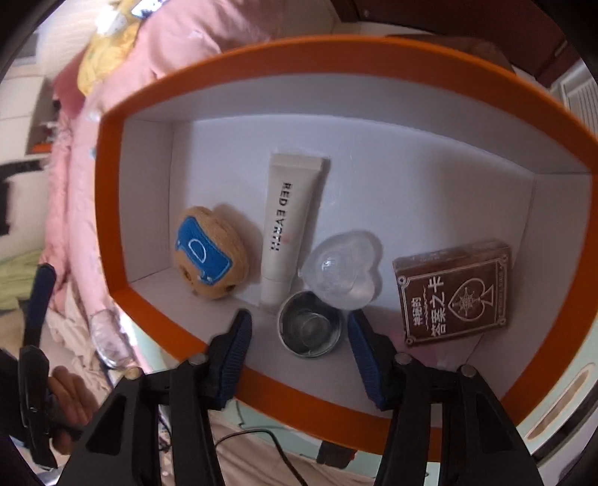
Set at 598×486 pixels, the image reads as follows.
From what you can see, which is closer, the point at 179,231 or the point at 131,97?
the point at 131,97

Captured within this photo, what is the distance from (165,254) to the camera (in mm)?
163

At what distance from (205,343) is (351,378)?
0.078 m

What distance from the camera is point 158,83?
61 millimetres

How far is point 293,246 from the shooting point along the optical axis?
122mm

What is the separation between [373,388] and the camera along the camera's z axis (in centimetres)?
7.1

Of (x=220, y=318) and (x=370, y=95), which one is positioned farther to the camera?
(x=220, y=318)

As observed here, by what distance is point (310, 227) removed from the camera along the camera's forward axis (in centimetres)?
12.0

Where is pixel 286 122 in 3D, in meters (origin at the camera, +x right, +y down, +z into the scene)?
(-0.007, -0.071, 0.109)

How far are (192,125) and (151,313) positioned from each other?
13.1 centimetres

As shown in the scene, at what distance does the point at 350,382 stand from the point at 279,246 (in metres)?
0.079

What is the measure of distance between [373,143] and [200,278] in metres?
0.116

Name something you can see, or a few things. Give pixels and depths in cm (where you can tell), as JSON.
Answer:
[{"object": "brown card pack", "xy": [454, 292], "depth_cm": 7.9}, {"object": "small brown bear toy", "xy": [209, 258], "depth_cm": 11.8}, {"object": "little metal tin", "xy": [310, 329], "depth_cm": 11.2}, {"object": "clear heart-shaped case", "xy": [342, 275]}, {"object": "white tube", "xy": [288, 228], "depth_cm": 12.0}]

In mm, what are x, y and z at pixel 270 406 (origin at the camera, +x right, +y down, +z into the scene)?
(-13, 66, 84)

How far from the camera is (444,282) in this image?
0.080 meters

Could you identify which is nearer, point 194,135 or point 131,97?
point 131,97

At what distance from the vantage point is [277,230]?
0.395 ft

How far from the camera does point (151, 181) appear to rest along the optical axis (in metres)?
0.133
